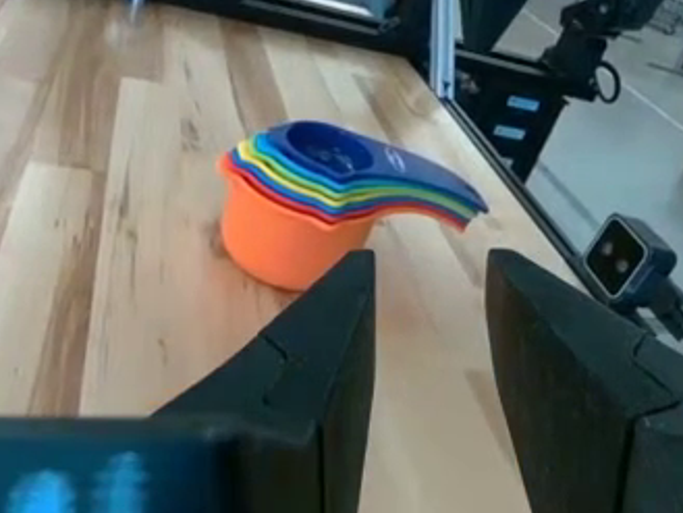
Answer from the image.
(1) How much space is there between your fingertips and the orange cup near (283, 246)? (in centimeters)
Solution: Approximately 24.1 centimetres
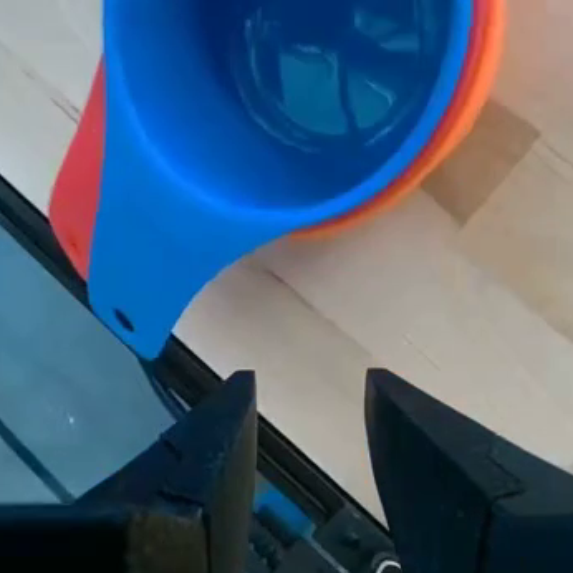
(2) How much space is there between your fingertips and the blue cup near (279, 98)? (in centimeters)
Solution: Approximately 8.8 centimetres
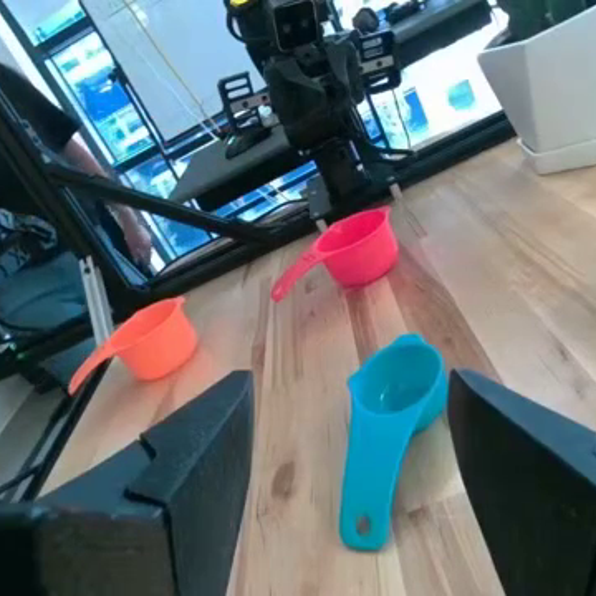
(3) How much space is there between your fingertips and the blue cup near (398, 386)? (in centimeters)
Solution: Approximately 25.0 centimetres
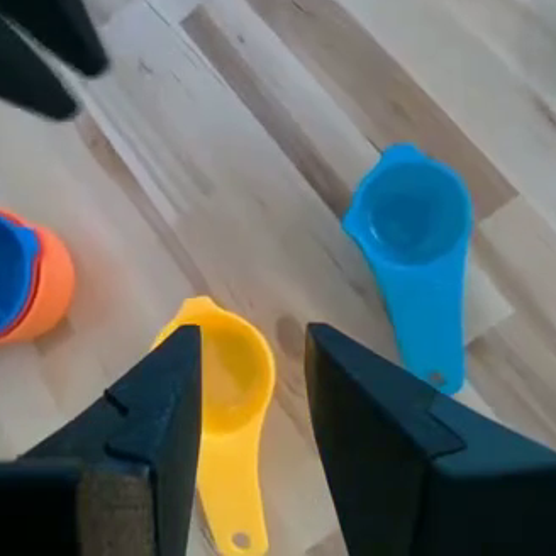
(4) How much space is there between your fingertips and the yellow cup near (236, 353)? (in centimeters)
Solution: Approximately 20.9 centimetres
